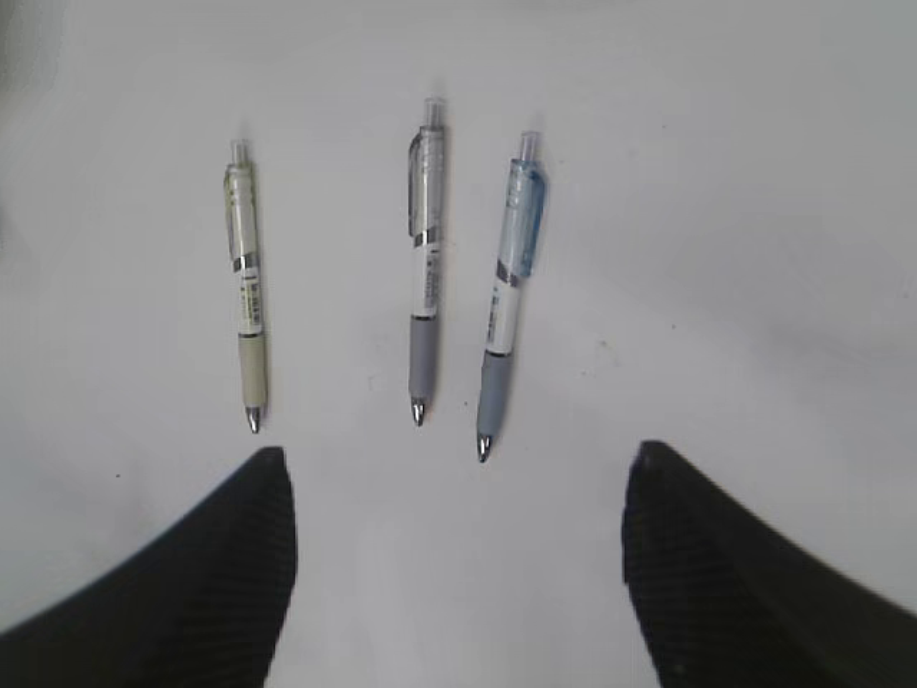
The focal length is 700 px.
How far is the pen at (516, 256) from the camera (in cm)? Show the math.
Physical span: about 14.8 cm
Edges: (488, 457), (534, 132)
Span in the image = sqrt((534 - 488)^2 + (457 - 132)^2) = 328 px
Distance from the camera = focal length * physical span / span in the image = 700 * 14.8 / 328 = 31.6 cm
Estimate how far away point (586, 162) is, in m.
0.287
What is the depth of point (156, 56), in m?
0.348
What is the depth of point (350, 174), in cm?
32.6
